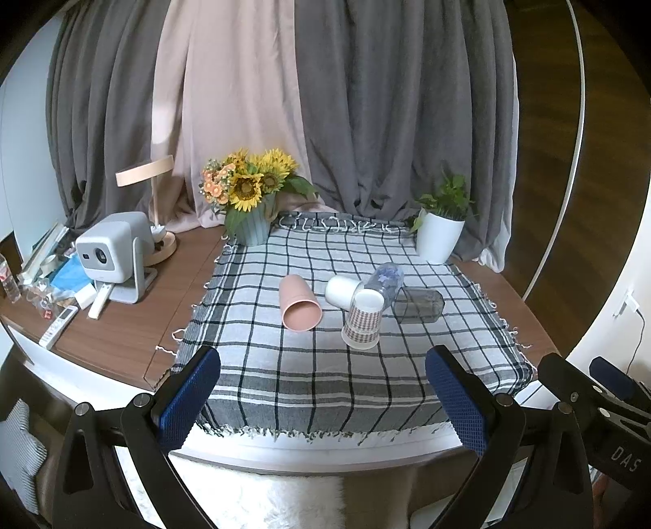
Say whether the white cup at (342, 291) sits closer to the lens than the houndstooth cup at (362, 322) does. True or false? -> False.
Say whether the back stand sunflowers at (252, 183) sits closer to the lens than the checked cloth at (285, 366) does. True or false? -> False.
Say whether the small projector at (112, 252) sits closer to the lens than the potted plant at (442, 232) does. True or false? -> True.
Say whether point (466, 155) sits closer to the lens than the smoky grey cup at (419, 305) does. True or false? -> False.
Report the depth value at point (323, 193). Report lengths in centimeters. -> Around 82.8 cm.
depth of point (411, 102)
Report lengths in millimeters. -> Around 545 mm.
